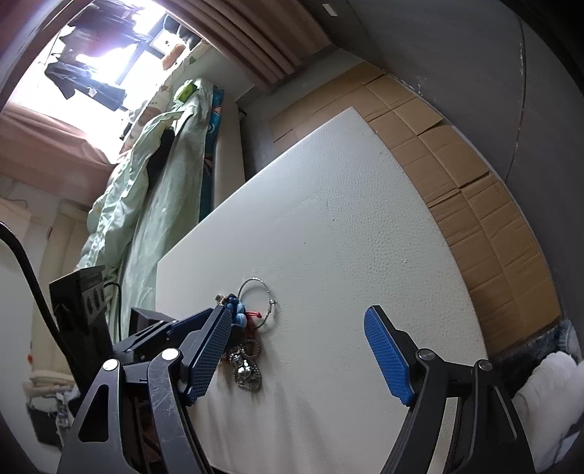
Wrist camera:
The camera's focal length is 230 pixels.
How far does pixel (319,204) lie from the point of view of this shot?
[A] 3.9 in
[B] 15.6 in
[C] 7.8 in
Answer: C
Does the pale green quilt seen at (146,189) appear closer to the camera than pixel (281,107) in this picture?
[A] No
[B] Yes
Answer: B
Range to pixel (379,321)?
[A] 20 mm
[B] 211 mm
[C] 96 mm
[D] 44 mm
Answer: C
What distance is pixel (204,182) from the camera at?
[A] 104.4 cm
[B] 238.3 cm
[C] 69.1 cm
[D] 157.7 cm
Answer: C
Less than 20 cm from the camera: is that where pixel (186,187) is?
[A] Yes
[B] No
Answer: B
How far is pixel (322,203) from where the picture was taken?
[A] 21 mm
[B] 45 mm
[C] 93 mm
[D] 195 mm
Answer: D
